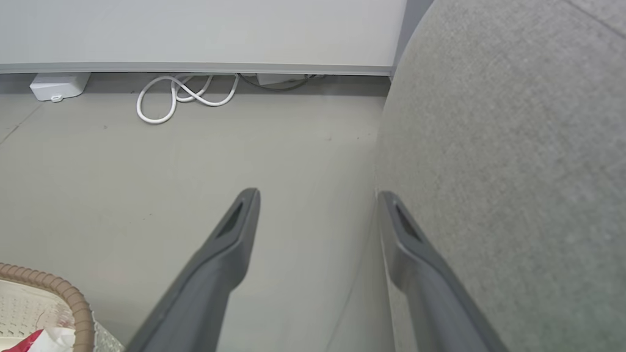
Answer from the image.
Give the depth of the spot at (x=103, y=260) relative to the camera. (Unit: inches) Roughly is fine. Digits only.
15
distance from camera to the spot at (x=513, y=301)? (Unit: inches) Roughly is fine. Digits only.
4
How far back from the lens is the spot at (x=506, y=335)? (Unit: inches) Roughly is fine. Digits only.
4
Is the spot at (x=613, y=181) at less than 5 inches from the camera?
yep
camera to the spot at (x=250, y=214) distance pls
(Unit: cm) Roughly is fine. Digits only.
9
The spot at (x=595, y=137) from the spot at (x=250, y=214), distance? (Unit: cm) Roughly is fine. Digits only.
11
